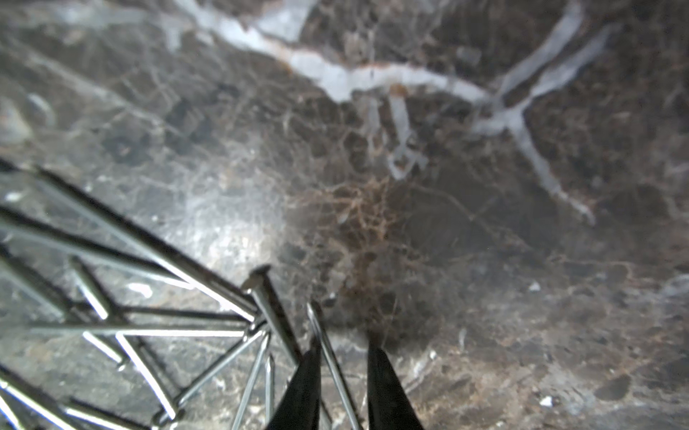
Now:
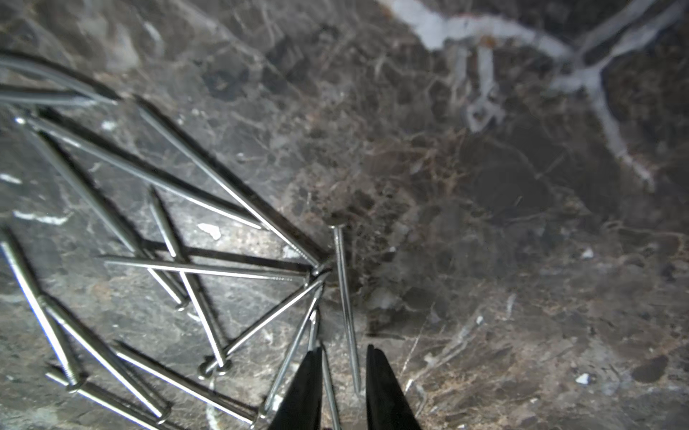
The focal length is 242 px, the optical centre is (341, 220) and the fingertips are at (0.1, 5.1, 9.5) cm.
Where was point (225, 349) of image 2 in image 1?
[177, 399]
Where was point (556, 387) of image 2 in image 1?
[520, 410]
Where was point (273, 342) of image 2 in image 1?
[226, 388]
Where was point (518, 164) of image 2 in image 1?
[449, 207]
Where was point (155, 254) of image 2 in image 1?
[89, 315]
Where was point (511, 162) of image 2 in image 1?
[442, 206]
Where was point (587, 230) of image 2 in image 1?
[531, 265]
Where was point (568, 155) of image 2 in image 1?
[500, 195]
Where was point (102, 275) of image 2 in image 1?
[38, 337]
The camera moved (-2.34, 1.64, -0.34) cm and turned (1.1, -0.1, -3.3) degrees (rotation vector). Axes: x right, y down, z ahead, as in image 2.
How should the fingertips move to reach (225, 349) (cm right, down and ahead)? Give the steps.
Same point in image 1: (177, 399)
Lens distortion: small
Without the rotation = (177, 399) rotated by (-1.1, 0.1, 3.3) degrees = (165, 396)
Shift in x = 165 − 225 = -60 px
Pixels from centre = 165 − 341 = -176 px
Depth = (focal length × move right − pixels from centre × move ahead) / shift = (242 × (-2.34) − (-176) × (-0.34)) / (-60) = (-566.28 − 59.84) / (-60) = -626.12 / (-60) = 10.4 cm
Right of the camera ≈ -5.0 cm
Down from the camera ≈ 5.2 cm
From the fingertips = (right, down, depth) − fingertips = (-5.0, 5.2, 10.4) − (0.1, 5.1, 9.5) = (-5.1, 0.1, 0.9) cm
Would closing now pinch that exact spot? no
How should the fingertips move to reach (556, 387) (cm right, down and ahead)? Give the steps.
Same point in image 1: (520, 410)
Lens distortion: small
Without the rotation = (520, 410) rotated by (-1.1, 0.1, 3.3) degrees = (512, 428)
Shift in x = 512 − 556 = -44 px
Pixels from centre = 512 − 341 = 171 px
Depth = (focal length × move right − pixels from centre × move ahead) / shift = (242 × (-2.34) − 171 × (-0.34)) / (-44) = (-566.28 − (-58.14)) / (-44) = -508.14 / (-44) = 11.5 cm
Right of the camera ≈ 10.3 cm
Down from the camera ≈ 7.4 cm
From the fingertips = (right, down, depth) − fingertips = (10.3, 7.4, 11.5) − (0.1, 5.1, 9.5) = (10.2, 2.3, 2.0) cm
Would closing now pinch that exact spot? no
